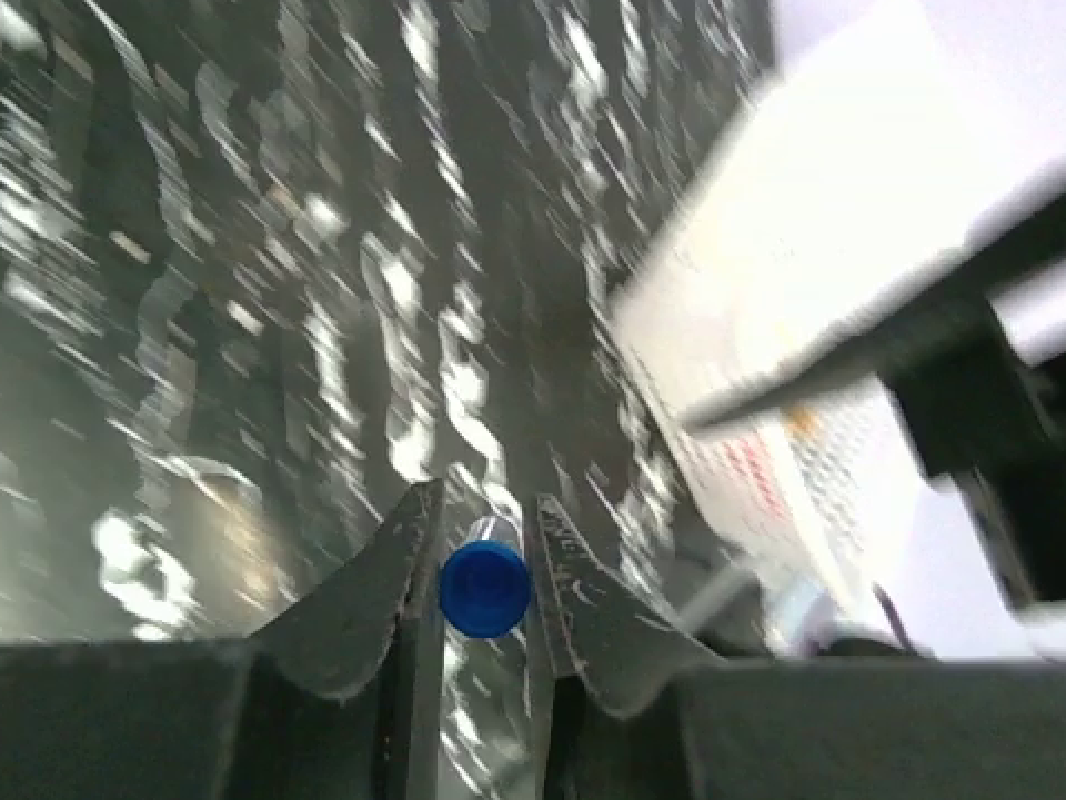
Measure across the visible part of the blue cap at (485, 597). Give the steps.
True size ≈ 1.5 cm
Endpoints: (485, 541), (485, 638)
Apparent size = 638 − 541 = 97 px
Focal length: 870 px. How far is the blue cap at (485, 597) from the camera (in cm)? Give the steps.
Distance = focal length × true size ÷ apparent size = 870 × 1.5 ÷ 97 = 13.5 cm
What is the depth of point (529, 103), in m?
0.44
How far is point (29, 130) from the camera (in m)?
0.27
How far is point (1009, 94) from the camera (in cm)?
63.6
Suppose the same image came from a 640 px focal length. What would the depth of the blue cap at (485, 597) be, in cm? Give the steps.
Distance = focal length × true size ÷ apparent size = 640 × 1.5 ÷ 97 = 9.9 cm
